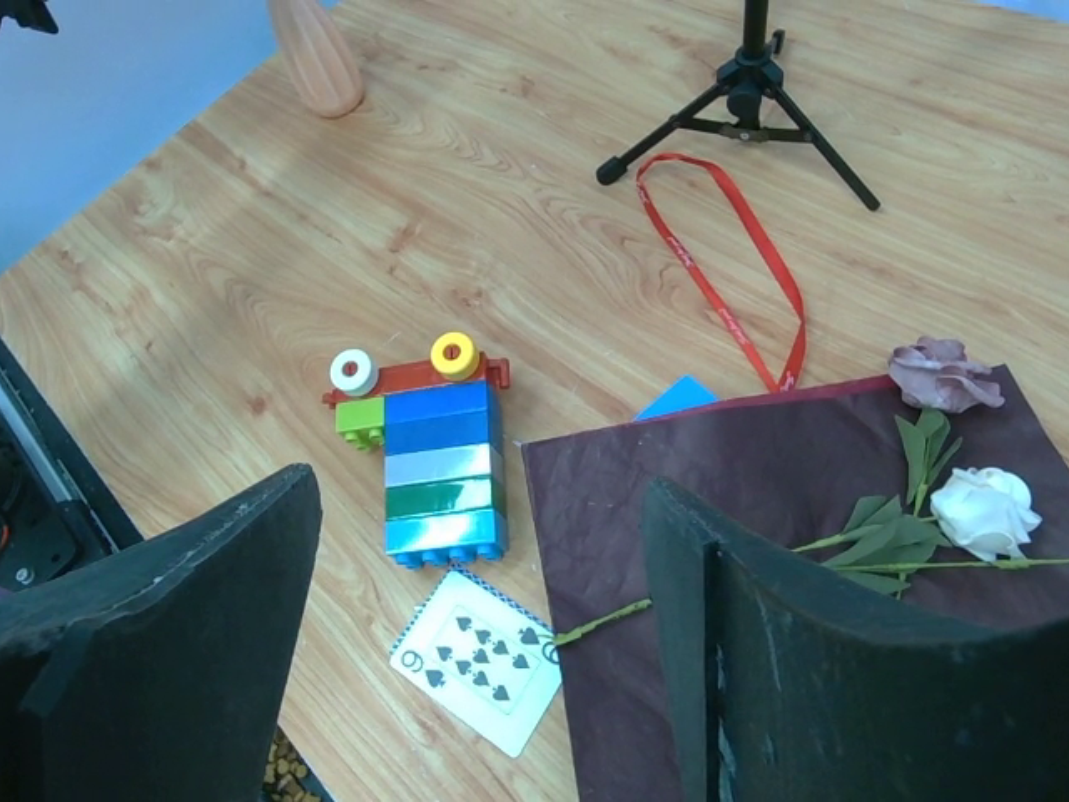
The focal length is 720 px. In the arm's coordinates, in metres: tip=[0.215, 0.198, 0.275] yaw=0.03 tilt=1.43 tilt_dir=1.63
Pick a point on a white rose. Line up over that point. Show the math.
White rose: pixel (987, 518)
Where the gripper would land: (605, 688)
Offset right in the image ≈ 0.186 m
Offset up in the image ≈ 0.063 m
Image right, in the arm's axes = (cos(yaw), sin(yaw)) = (cos(0.03), sin(0.03)) = (1.000, 0.030)
Image up, in the arm's axes = (-sin(yaw), cos(yaw)) = (-0.030, 1.000)
Move = offset right · image right + offset up · image up = 0.186 · (1.000, 0.030) + 0.063 · (-0.030, 1.000) = (0.184, 0.069) m
Goal = tip + move = (0.215, 0.198) + (0.184, 0.069) = (0.399, 0.267) m
Length of the move = √(0.184² + 0.069²) = 0.197 m
Lined up to begin with (within 0.02 m)? 0.197 ≥ 0.02, so no
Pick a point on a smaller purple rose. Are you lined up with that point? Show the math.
Smaller purple rose: pixel (932, 371)
Where the gripper would land: (605, 688)
Offset right in the image ≈ 0.183 m
Offset up in the image ≈ 0.143 m
Image right, in the arm's axes = (cos(yaw), sin(yaw)) = (cos(0.03), sin(0.03)) = (1.000, 0.030)
Image up, in the arm's axes = (-sin(yaw), cos(yaw)) = (-0.030, 1.000)
Move = offset right · image right + offset up · image up = 0.183 · (1.000, 0.030) + 0.143 · (-0.030, 1.000) = (0.179, 0.148) m
Goal = tip + move = (0.215, 0.198) + (0.179, 0.148) = (0.394, 0.346) m
Length of the move = √(0.179² + 0.148²) = 0.232 m
Lined up (within 0.02 m)? 0.232 ≥ 0.02, so no
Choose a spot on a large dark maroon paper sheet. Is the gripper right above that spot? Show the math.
Large dark maroon paper sheet: pixel (785, 455)
Where the gripper would land: (605, 688)
Offset right in the image ≈ 0.106 m
Offset up in the image ≈ 0.114 m
Image right, in the arm's axes = (cos(yaw), sin(yaw)) = (cos(0.03), sin(0.03)) = (1.000, 0.030)
Image up, in the arm's axes = (-sin(yaw), cos(yaw)) = (-0.030, 1.000)
Move = offset right · image right + offset up · image up = 0.106 · (1.000, 0.030) + 0.114 · (-0.030, 1.000) = (0.103, 0.117) m
Goal = tip + move = (0.215, 0.198) + (0.103, 0.117) = (0.318, 0.315) m
Length of the move = √(0.103² + 0.117²) = 0.156 m
Lined up (within 0.02 m)? 0.156 ≥ 0.02, so no
